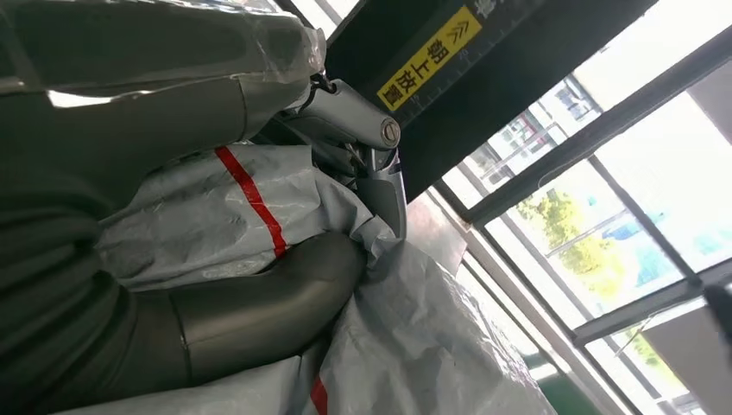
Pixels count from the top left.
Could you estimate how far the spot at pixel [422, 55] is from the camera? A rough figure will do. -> Roughly 30 cm.
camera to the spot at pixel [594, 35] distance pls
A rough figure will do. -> 26 cm.
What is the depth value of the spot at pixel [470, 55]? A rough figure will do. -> It's about 29 cm away.
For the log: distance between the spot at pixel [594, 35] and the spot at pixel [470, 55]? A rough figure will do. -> I get 8 cm.
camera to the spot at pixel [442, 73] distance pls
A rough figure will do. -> About 30 cm from the camera.
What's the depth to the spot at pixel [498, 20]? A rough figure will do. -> It's 27 cm away.
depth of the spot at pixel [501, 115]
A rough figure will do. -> It's about 29 cm away.
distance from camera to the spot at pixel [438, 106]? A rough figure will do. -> Close to 31 cm.
